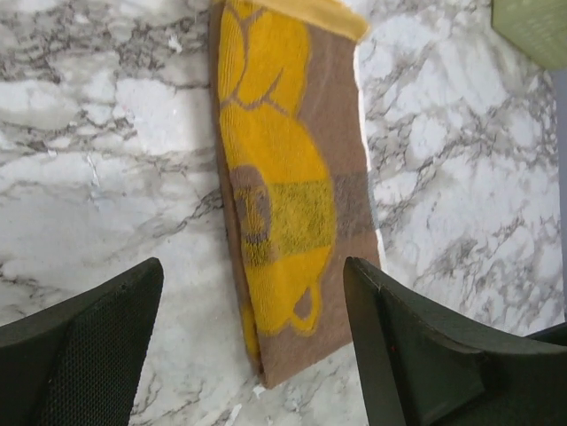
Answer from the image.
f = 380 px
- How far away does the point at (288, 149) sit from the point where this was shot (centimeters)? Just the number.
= 25.0
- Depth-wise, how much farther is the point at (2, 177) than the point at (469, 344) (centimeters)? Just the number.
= 9.9
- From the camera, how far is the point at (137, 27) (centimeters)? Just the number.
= 20.3
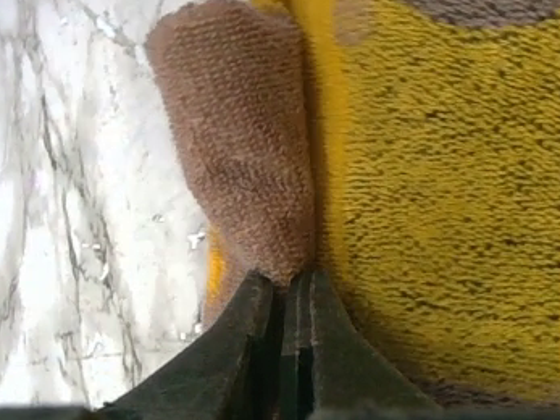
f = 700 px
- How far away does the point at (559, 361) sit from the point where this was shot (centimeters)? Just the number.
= 11.2
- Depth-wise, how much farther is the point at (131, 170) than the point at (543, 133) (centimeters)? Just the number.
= 11.5
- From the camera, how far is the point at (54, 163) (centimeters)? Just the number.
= 26.4
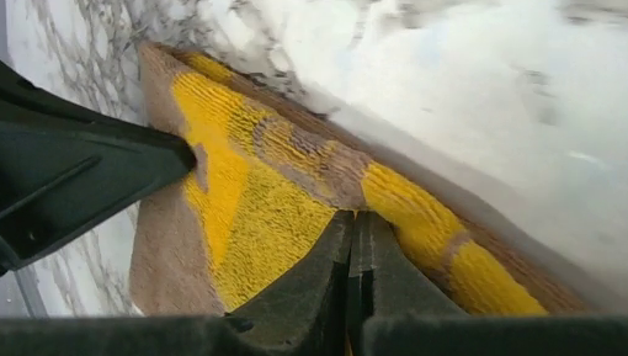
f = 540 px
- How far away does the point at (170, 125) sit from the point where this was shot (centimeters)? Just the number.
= 24.8
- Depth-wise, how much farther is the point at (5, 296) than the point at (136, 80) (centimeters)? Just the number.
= 50.2
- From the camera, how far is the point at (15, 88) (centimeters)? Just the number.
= 24.4
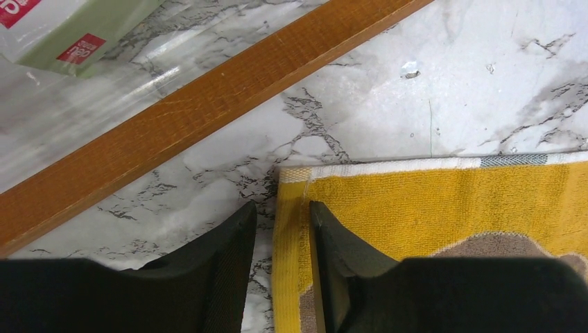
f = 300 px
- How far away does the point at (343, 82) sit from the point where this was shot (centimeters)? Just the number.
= 14.7
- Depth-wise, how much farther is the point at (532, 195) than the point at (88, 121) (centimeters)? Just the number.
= 5.5
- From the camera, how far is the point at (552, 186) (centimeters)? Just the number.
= 18.4
